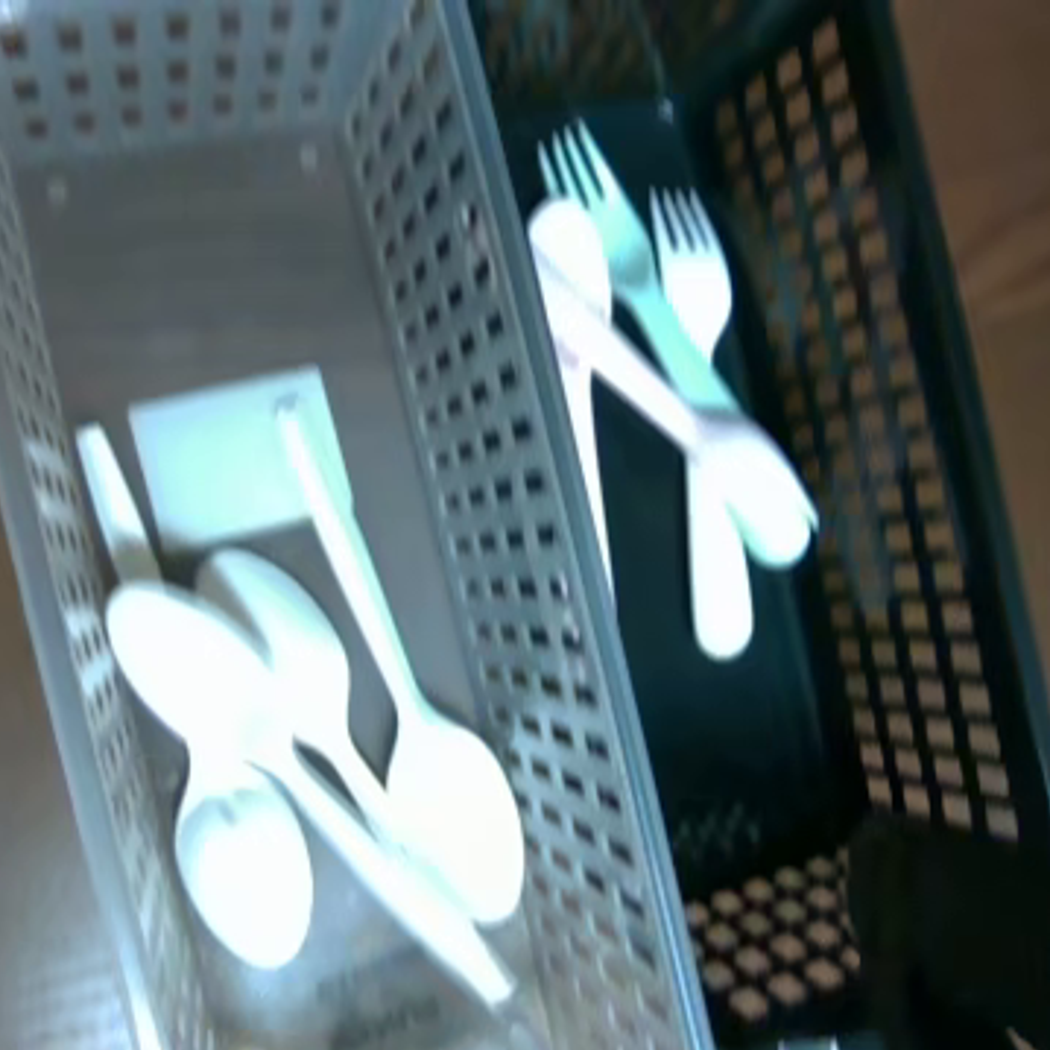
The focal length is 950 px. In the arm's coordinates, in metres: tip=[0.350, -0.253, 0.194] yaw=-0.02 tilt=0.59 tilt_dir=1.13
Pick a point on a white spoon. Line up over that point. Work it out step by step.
White spoon: at (188, 656)
Spot straight below the gripper: (221, 691)
Offset right in the picture ≈ -0.010 m
Offset up in the picture ≈ 0.011 m
Picture right, in the arm's axes = (cos(yaw), sin(yaw)) = (cos(-0.02), sin(-0.02)) = (1.000, -0.020)
Picture up, in the arm's axes = (-sin(yaw), cos(yaw)) = (0.020, 1.000)
Move = offset right × picture right + offset up × picture up = -0.010 × (1.000, -0.020) + 0.011 × (0.020, 1.000) = (-0.010, 0.011) m
New position = tip + move = (0.350, -0.253) + (-0.010, 0.011) = (0.340, -0.242) m
Distance to move = √((-0.010)² + 0.011²) = 0.015 m
Lined up already (within 0.02 m)? 0.015 < 0.02, so yes
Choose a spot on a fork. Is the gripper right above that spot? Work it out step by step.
Fork: at (577, 174)
Spot straight below the gripper: (221, 691)
Offset right in the picture ≈ 0.108 m
Offset up in the picture ≈ 0.165 m
Picture right, in the arm's axes = (cos(yaw), sin(yaw)) = (cos(-0.02), sin(-0.02)) = (1.000, -0.020)
Picture up, in the arm's axes = (-sin(yaw), cos(yaw)) = (0.020, 1.000)
Move = offset right × picture right + offset up × picture up = 0.108 × (1.000, -0.020) + 0.165 × (0.020, 1.000) = (0.111, 0.163) m
New position = tip + move = (0.350, -0.253) + (0.111, 0.163) = (0.461, -0.090) m
Distance to move = √(0.111² + 0.163²) = 0.197 m
Lined up (within 0.02 m)? 0.197 ≥ 0.02, so no
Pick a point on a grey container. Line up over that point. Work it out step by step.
Grey container: at (220, 179)
Spot straight below the gripper: (221, 691)
Offset right in the picture ≈ -0.004 m
Offset up in the picture ≈ 0.158 m
Picture right, in the arm's axes = (cos(yaw), sin(yaw)) = (cos(-0.02), sin(-0.02)) = (1.000, -0.020)
Picture up, in the arm's axes = (-sin(yaw), cos(yaw)) = (0.020, 1.000)
Move = offset right × picture right + offset up × picture up = -0.004 × (1.000, -0.020) + 0.158 × (0.020, 1.000) = (-0.001, 0.158) m
New position = tip + move = (0.350, -0.253) + (-0.001, 0.158) = (0.349, -0.095) m
Distance to move = √((-0.001)² + 0.158²) = 0.158 m
Lined up already (within 0.02 m)? 0.158 ≥ 0.02, so no
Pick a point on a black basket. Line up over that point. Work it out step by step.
Black basket: at (875, 715)
Spot straight below the gripper: (221, 691)
Offset right in the picture ≈ 0.209 m
Offset up in the picture ≈ -0.009 m
Picture right, in the arm's axes = (cos(yaw), sin(yaw)) = (cos(-0.02), sin(-0.02)) = (1.000, -0.020)
Picture up, in the arm's axes = (-sin(yaw), cos(yaw)) = (0.020, 1.000)
Move = offset right × picture right + offset up × picture up = 0.209 × (1.000, -0.020) + (-0.009) × (0.020, 1.000) = (0.209, -0.013) m
New position = tip + move = (0.350, -0.253) + (0.209, -0.013) = (0.559, -0.266) m
Distance to move = √(0.209² + (-0.013)²) = 0.209 m
Lined up already (within 0.02 m)? 0.209 ≥ 0.02, so no
